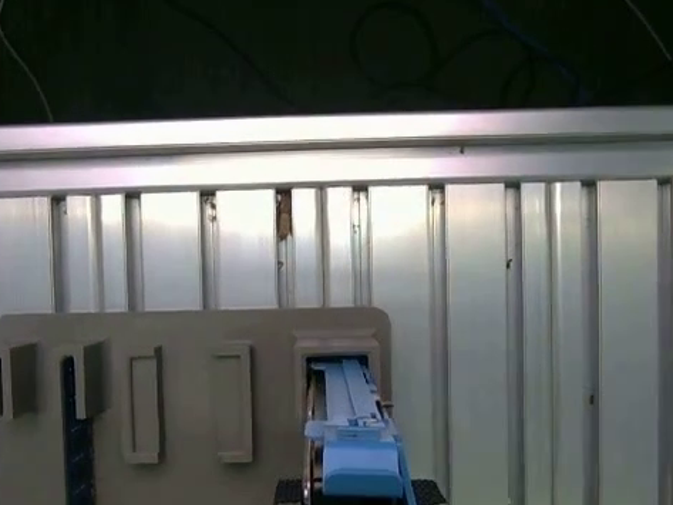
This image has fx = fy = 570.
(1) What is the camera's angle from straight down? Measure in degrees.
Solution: about 2°
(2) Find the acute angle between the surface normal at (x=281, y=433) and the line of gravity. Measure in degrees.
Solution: about 3°
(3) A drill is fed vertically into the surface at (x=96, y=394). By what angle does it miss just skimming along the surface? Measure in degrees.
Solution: about 8°
